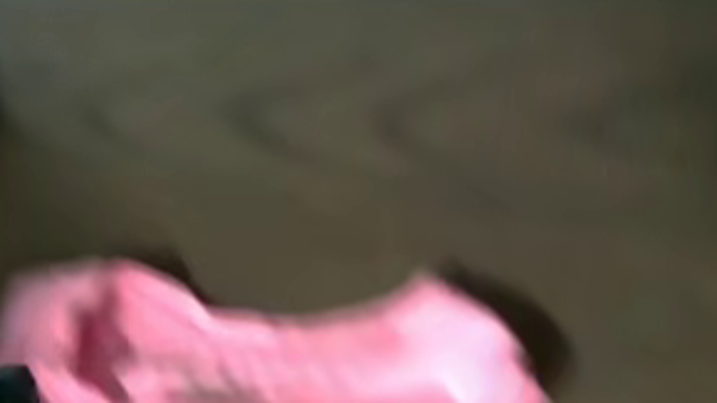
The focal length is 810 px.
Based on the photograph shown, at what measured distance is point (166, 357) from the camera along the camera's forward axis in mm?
422

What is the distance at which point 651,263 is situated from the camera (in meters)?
0.36

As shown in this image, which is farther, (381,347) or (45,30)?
(45,30)

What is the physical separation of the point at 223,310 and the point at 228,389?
43mm

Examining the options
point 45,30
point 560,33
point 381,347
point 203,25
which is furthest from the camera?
point 45,30

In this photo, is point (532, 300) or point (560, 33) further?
point (560, 33)

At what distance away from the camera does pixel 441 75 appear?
438mm

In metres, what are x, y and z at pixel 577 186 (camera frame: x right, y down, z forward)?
(0.107, -0.007, 0.384)

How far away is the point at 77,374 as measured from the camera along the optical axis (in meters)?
0.42

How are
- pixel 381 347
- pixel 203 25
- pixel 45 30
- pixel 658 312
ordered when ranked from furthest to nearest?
pixel 45 30
pixel 203 25
pixel 381 347
pixel 658 312

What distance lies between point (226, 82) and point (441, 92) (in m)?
0.14

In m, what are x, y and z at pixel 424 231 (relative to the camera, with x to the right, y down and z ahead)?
(0.034, 0.014, 0.404)

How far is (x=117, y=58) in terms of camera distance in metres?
0.53

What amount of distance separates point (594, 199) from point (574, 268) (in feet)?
0.12

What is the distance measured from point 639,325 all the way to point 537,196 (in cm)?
7.9

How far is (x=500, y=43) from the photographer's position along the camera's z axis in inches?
17.02

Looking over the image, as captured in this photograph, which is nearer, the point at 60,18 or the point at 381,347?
the point at 381,347

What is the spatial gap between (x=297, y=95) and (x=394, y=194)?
93 millimetres

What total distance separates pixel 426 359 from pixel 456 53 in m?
0.17

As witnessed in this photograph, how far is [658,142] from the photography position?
377 millimetres

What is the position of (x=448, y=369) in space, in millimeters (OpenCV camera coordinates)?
(41, 75, 365)

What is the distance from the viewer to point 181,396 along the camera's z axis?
0.41 metres

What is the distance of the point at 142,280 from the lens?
17.32 inches
